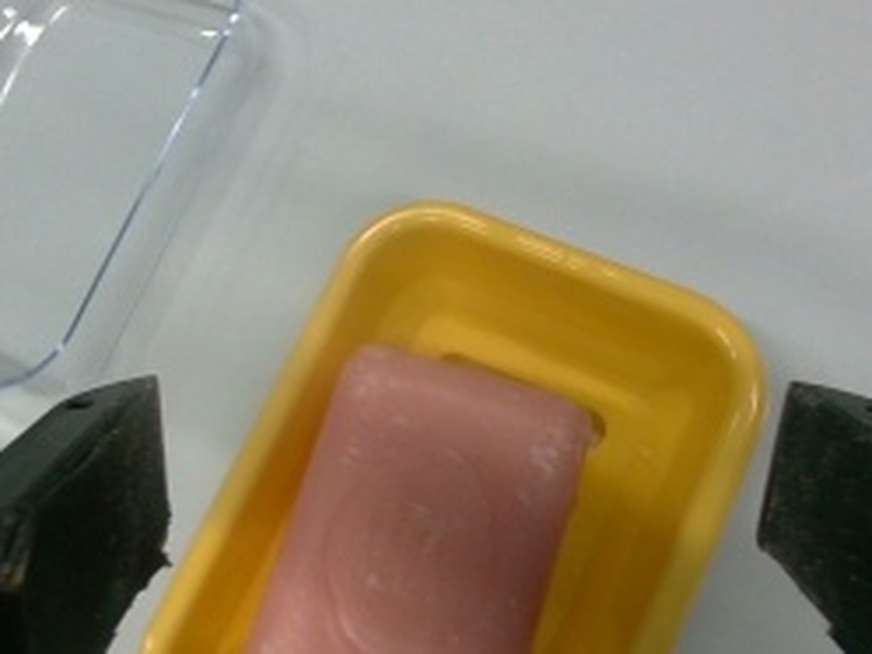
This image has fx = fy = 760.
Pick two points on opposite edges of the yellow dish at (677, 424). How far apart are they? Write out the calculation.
Real size ≈ 9.2 cm
Edge pixels: (239, 459), (678, 636)
Apparent size = √((678 - 239)² + (636 - 459)²) = 473 px
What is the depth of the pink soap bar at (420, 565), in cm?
14.4
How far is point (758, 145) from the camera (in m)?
0.198
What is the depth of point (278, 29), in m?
0.227
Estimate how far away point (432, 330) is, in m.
0.183
